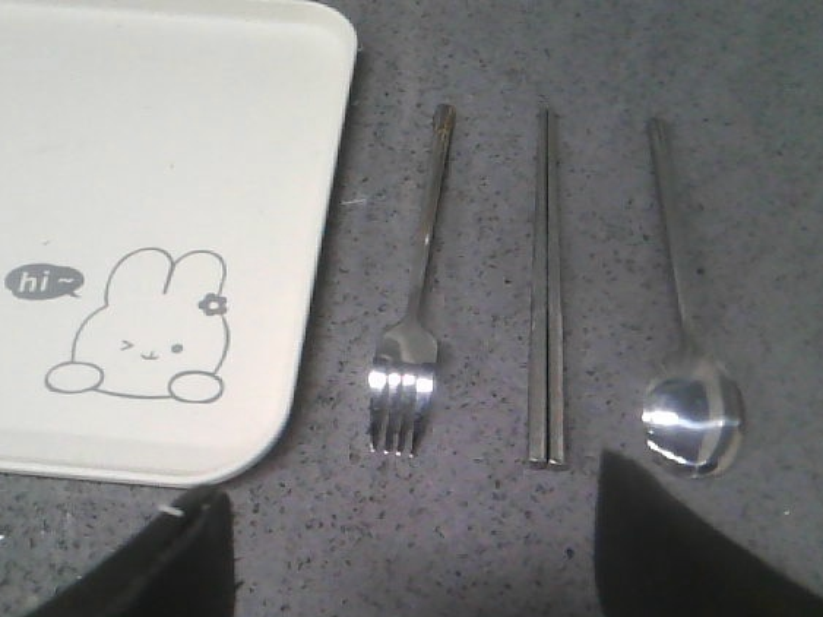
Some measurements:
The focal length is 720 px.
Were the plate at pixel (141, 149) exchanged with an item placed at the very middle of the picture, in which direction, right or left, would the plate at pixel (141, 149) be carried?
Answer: right
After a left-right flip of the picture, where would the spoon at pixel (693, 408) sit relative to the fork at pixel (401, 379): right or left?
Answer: left
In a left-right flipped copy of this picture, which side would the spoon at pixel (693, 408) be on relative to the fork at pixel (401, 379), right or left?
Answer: left
